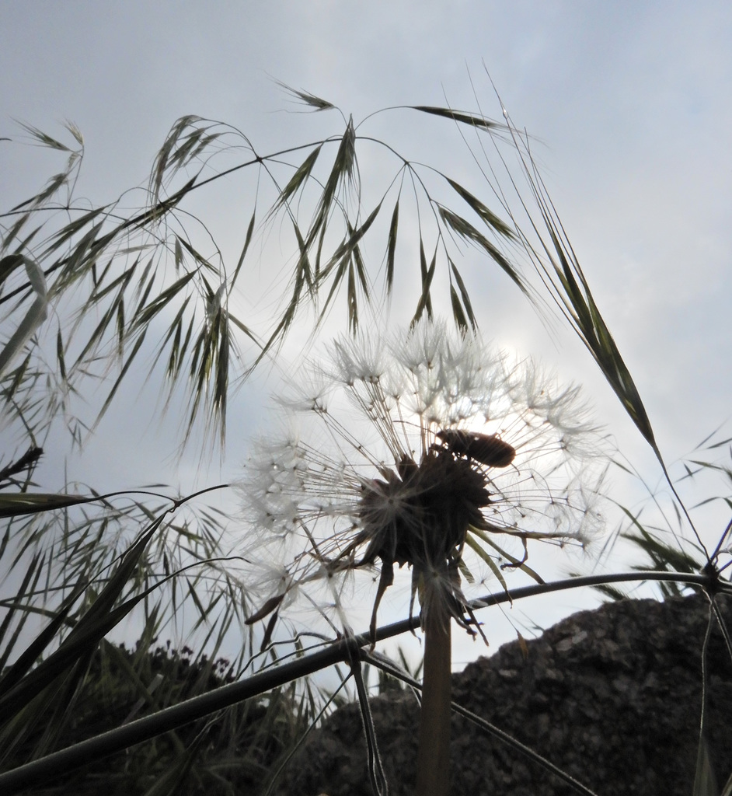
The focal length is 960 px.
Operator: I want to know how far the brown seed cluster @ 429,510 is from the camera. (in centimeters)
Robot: 12 cm.
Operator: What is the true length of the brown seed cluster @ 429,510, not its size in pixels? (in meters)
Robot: 0.03 m.
